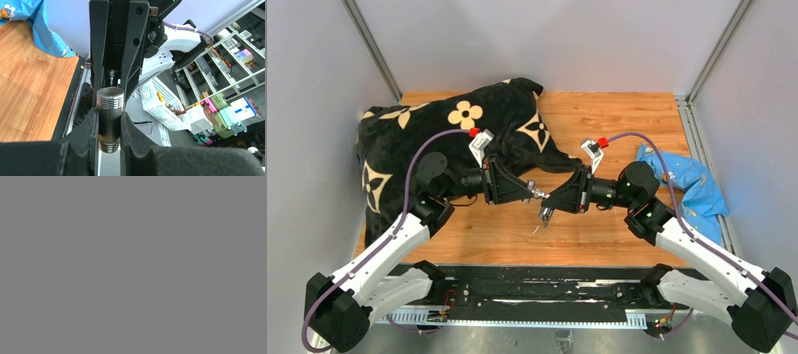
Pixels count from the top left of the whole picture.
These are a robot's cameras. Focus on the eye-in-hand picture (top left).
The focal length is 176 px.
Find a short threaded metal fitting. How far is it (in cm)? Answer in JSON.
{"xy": [109, 114], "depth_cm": 12.4}
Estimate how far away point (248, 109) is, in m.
3.402
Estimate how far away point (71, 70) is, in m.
0.659
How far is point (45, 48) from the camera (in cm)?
60.4
